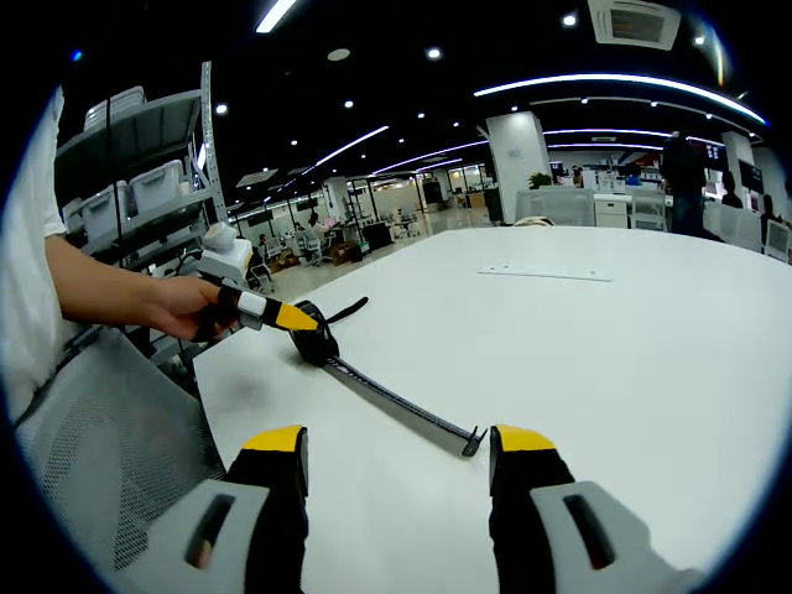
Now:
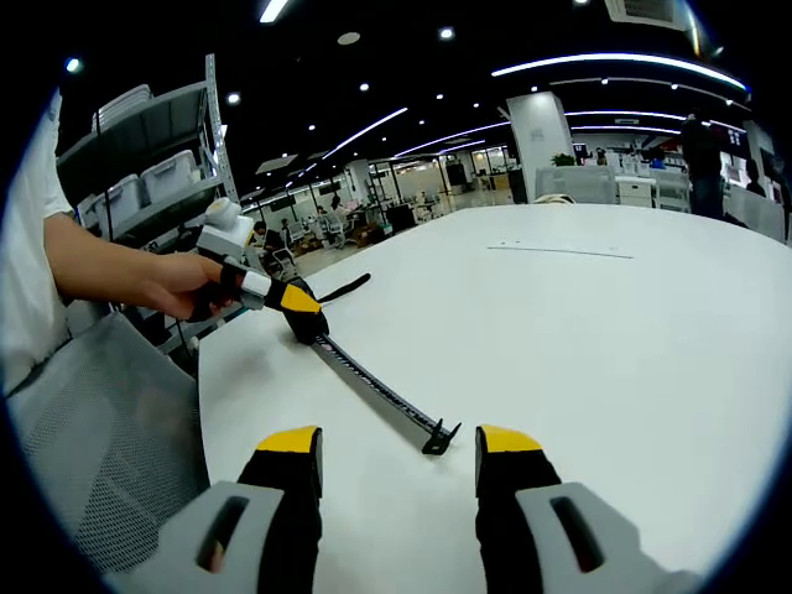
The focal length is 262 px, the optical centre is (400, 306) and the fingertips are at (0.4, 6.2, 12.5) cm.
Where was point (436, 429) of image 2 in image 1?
[470, 437]
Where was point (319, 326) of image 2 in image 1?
[331, 349]
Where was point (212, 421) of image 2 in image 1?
[224, 442]
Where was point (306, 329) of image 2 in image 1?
[315, 352]
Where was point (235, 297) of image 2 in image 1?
[237, 318]
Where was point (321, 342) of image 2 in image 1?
[334, 364]
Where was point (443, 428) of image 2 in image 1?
[476, 435]
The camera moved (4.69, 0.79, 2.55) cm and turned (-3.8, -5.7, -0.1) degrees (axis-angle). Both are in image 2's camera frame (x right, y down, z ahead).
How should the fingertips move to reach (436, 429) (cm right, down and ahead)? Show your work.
Same point in image 1: (470, 437)
Lens distortion: too large to triangulate
Estimated depth ≈ 14.2 cm
Right of the camera ≈ 2.1 cm
Down from the camera ≈ 7.2 cm
Offset = (right, down, depth) - fingertips = (2.1, 7.2, 14.2) - (0.4, 6.2, 12.5) = (1.7, 1.0, 1.7) cm
If I closed now, would that point be between the fingertips? no
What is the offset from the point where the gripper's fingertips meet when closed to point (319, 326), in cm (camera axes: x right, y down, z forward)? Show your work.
Same point in image 1: (331, 349)
Lens distortion: small
Without the rotation = (331, 349) rotated by (3.8, 5.7, 0.1) degrees = (359, 331)
Disparity in x = 359 - 319 = 40 px
Pixels from centre = 359 - 400 = -41 px
Depth = (focal length * move right - pixels from centre * move ahead) / disparity = (262 * 4.69 - (-41) * 2.55) / 40 = (1228.78 - (-104.55)) / 40 = 1333.33 / 40 = 33.3 cm
Right of the camera ≈ -10.5 cm
Down from the camera ≈ 2.6 cm
Offset = (right, down, depth) - fingertips = (-10.5, 2.6, 33.3) - (0.4, 6.2, 12.5) = (-10.9, -3.6, 20.8) cm
If I closed now, would that point be between the fingertips? no
